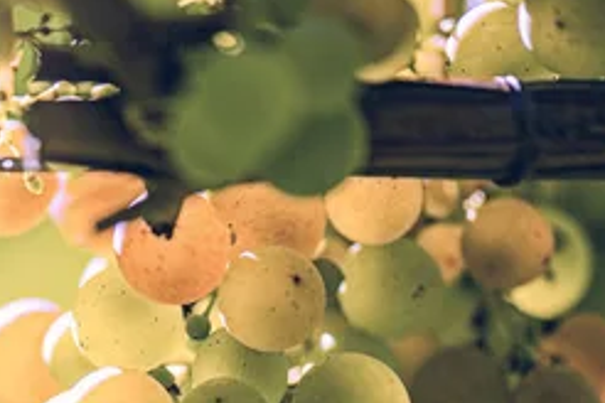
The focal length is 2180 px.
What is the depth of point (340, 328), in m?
0.312
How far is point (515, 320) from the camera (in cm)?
32.7
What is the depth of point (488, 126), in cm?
23.9
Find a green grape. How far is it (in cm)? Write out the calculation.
Position in the image: (232, 114)
Endpoints: (180, 175), (284, 52)
Apparent size = √((284 − 180)² + (175 − 52)²) = 161 px
Physical size ≈ 1.6 cm
Depth = focal length × physical size / apparent size = 2180 × 1.6 / 161 = 21.7 cm
